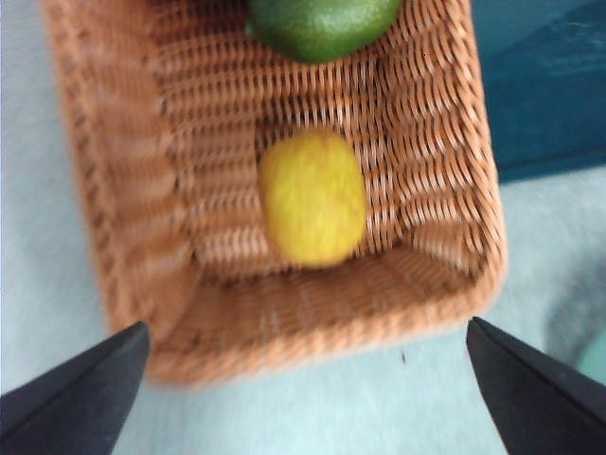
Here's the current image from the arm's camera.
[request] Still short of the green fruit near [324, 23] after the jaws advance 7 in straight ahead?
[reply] No
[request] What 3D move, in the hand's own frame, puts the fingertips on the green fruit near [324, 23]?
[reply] Move the gripper 1 cm right, 9 cm up and 13 cm forward.
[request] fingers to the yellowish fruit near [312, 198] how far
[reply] Around 10 cm to the yellowish fruit near [312, 198].
